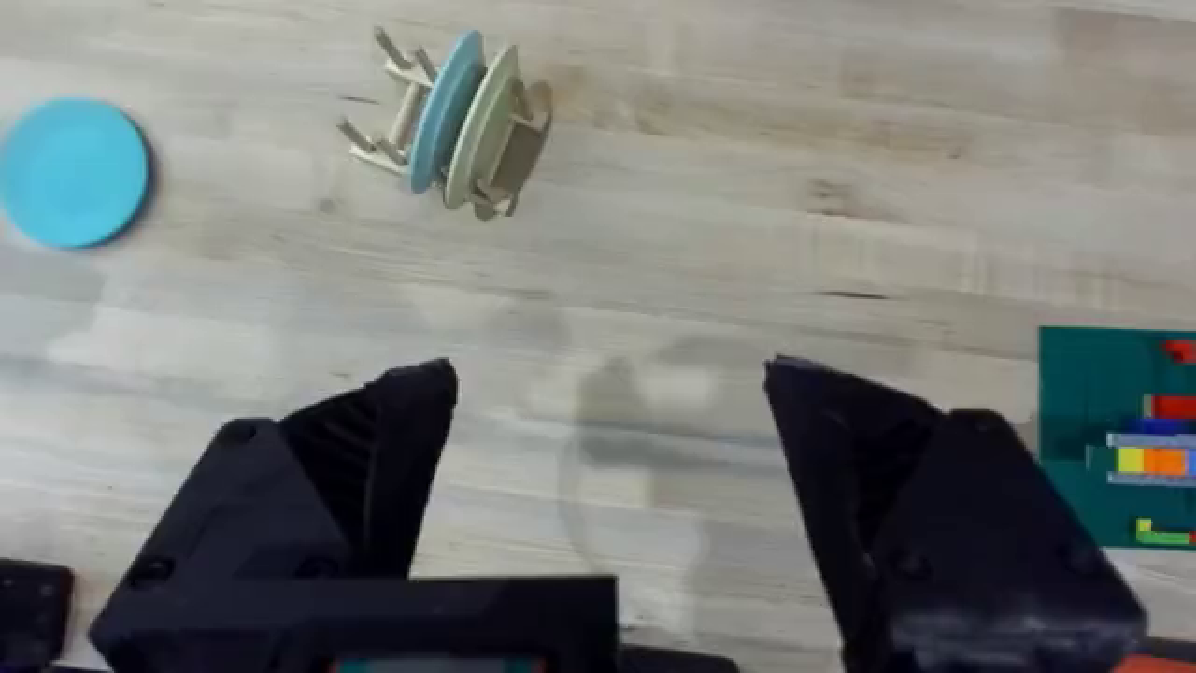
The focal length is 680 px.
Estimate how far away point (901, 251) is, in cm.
51.3
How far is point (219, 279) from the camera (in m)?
0.519
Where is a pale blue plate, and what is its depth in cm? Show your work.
Location: (71, 152)
Edge pixels: (74, 100), (74, 245)
Size in pixels = 245 − 100 = 145 px
Real size ≈ 11.4 cm
Depth = focal length × real size ÷ size in pixels = 680 × 11.4 ÷ 145 = 53.5 cm
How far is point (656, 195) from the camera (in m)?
0.518
